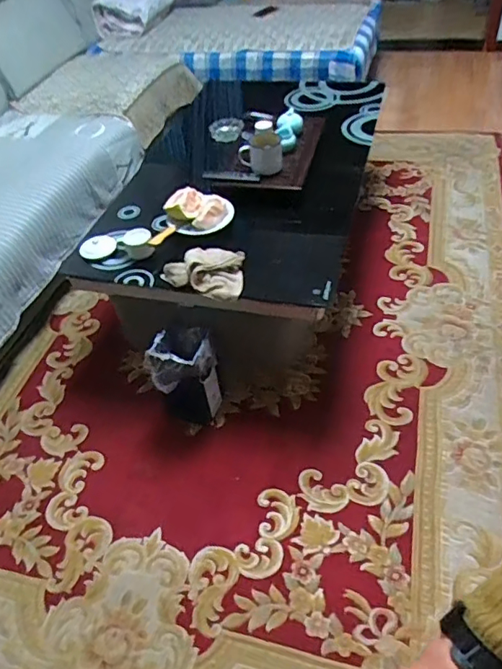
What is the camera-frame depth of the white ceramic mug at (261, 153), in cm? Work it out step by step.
Opposite edges: (263, 131), (263, 177)
Actual size across the line of sight ≈ 13.8 cm
Apparent size = 177 - 131 = 46 px
Focal length ≈ 520 px
Depth = focal length * actual size / apparent size = 520 * 13.8 / 46 = 156.0 cm
